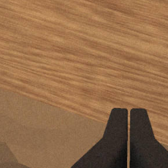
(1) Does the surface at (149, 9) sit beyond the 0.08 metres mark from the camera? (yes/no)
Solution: yes
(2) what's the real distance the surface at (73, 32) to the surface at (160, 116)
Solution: 0.090 metres
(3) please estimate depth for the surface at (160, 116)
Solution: 0.213 metres
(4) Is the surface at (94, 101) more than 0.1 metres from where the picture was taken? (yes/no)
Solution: yes
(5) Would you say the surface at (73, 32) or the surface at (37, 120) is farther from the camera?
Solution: the surface at (37, 120)
